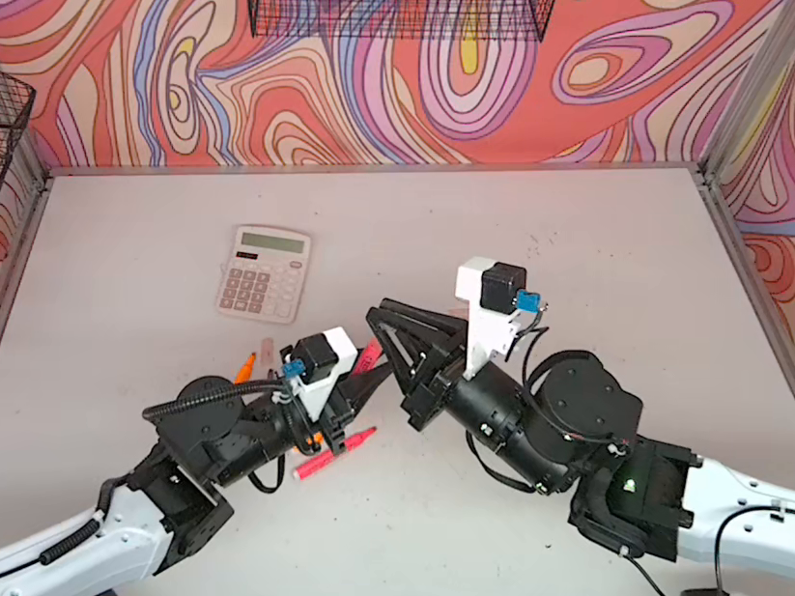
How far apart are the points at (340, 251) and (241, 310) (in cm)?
18.7
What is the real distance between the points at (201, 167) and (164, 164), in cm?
6.6
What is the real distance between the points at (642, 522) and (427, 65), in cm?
79.9
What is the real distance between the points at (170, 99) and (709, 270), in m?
0.912
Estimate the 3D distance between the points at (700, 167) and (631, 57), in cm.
29.0
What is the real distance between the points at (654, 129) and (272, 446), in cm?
93.7
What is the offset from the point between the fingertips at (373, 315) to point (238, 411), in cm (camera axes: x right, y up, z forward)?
-11.3, -7.2, -5.9
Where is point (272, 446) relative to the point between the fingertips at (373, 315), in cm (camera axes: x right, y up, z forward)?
-9.1, -12.0, 0.5
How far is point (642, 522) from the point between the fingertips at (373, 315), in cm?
26.5
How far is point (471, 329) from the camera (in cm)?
55.2
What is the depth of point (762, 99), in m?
1.155
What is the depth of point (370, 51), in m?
1.118
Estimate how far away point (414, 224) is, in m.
1.163
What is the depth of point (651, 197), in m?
1.239
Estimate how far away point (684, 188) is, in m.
1.244
